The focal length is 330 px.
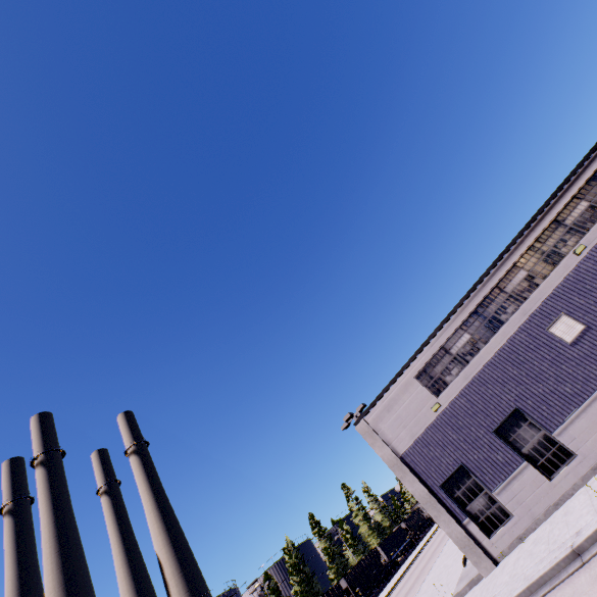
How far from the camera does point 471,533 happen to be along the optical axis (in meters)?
13.9

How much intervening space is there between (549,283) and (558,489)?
27.8ft

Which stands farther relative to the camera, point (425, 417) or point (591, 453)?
point (425, 417)

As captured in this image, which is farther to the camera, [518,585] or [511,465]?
[511,465]

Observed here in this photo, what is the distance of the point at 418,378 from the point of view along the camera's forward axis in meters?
16.9

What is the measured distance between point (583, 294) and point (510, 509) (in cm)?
952

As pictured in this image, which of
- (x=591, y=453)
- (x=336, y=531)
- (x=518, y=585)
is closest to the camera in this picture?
(x=518, y=585)

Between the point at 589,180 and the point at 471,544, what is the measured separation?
666 inches

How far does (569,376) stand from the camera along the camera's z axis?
13482mm

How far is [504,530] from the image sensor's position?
43.8 feet

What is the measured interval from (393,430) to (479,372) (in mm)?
5071

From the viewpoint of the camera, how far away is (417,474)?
51.2ft

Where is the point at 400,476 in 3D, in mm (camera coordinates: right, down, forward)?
(4994, 8684, 15821)

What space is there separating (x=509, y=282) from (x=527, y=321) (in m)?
2.07

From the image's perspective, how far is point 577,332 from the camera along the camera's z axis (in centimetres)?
1371

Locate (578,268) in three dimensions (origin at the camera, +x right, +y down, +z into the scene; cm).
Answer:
(1219, -126, 1428)

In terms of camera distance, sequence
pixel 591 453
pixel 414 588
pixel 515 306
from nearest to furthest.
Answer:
1. pixel 591 453
2. pixel 515 306
3. pixel 414 588

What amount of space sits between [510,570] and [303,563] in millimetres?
56521

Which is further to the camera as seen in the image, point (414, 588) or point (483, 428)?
point (414, 588)

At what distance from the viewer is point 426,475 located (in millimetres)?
15406

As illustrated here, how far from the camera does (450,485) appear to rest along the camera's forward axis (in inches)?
586

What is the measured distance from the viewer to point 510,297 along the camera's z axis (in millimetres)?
15528

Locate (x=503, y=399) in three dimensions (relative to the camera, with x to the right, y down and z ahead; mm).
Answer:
(9151, 4526, 14513)
